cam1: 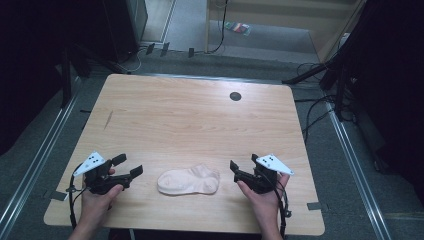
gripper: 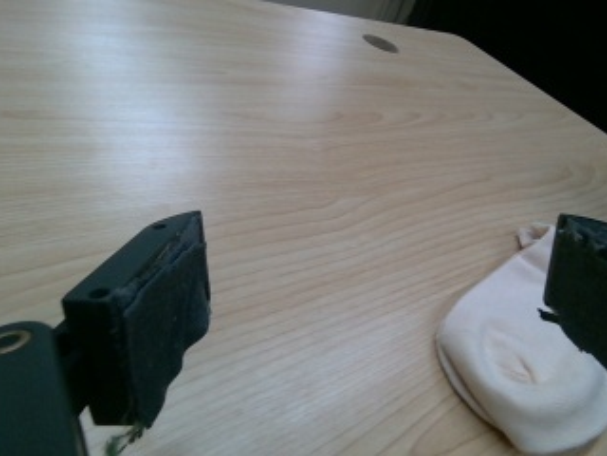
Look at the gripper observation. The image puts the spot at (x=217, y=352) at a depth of 15 cm.
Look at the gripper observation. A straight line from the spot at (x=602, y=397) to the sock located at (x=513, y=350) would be 4 cm long.
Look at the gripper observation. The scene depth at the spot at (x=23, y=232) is 17 cm.
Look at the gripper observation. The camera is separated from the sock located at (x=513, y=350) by 18 cm.
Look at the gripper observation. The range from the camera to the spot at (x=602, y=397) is 17 cm.
